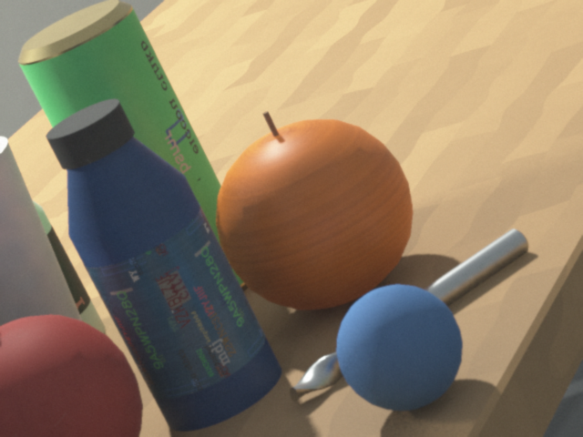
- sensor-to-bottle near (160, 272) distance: 0.775 meters
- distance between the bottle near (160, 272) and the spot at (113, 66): 0.132 meters
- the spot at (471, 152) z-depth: 0.952 meters
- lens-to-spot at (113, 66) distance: 0.875 meters
